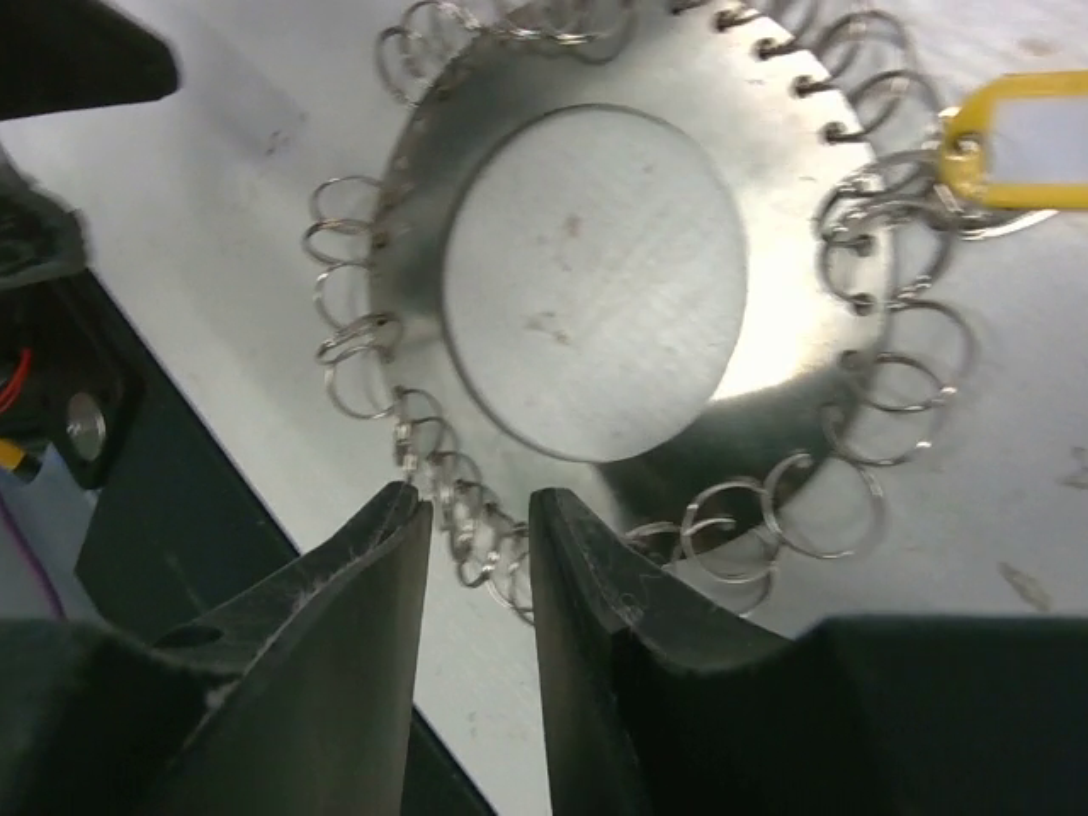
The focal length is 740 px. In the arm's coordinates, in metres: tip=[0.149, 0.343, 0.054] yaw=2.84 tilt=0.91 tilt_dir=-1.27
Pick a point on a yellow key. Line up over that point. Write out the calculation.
Yellow key: at (1075, 140)
Where the gripper would land: (591, 453)
Error right in the image ≈ 0.091 m
Error up in the image ≈ 0.067 m
Image right, in the arm's axes = (cos(yaw), sin(yaw)) = (cos(2.84), sin(2.84)) = (-0.955, 0.297)
Image up, in the arm's axes = (-sin(yaw), cos(yaw)) = (-0.297, -0.955)
Move = error right × image right + error up × image up = 0.091 × (-0.955, 0.297) + 0.067 × (-0.297, -0.955) = (-0.107, -0.037) m
New position = tip + move = (0.149, 0.343) + (-0.107, -0.037) = (0.042, 0.306) m
Length of the move = √((-0.107)² + (-0.037)²) = 0.113 m
Lined up already (within 0.02 m)? 0.113 ≥ 0.02, so no
